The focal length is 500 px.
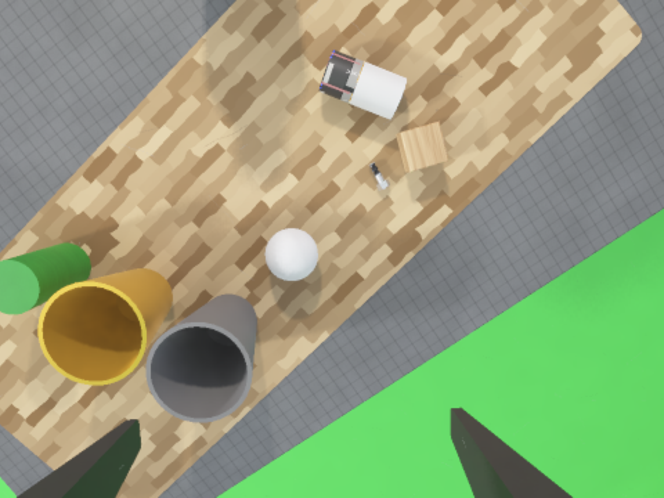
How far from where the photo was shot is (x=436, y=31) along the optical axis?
1.326ft

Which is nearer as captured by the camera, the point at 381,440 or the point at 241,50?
the point at 241,50

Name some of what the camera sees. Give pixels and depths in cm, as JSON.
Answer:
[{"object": "ball", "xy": [291, 255], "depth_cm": 38.6}, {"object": "bolt", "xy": [379, 177], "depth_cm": 41.4}, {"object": "block", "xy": [422, 147], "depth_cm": 39.3}, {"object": "cylinder", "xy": [33, 277], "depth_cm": 34.5}, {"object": "battery", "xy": [363, 85], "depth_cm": 37.8}, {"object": "cup", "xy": [205, 361], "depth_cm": 39.9}]

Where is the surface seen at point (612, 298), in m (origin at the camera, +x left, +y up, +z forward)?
(-0.622, -0.109, 1.129)

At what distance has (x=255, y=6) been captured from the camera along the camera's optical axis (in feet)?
1.304

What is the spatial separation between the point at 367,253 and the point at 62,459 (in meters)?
0.334

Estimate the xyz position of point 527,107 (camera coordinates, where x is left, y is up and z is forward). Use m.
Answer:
(-0.161, 0.116, 0.416)

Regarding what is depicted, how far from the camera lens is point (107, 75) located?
40.3 centimetres

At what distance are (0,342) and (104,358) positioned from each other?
0.140 m

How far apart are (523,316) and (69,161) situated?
989mm

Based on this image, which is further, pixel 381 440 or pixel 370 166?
pixel 381 440

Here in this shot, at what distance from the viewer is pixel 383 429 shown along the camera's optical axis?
1164mm

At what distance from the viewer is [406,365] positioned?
17.68 inches

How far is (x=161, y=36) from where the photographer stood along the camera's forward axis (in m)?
0.400

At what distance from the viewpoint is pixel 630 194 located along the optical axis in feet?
1.412

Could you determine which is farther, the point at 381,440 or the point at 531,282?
the point at 381,440

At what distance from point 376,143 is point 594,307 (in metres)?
0.926

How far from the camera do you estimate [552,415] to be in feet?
3.837
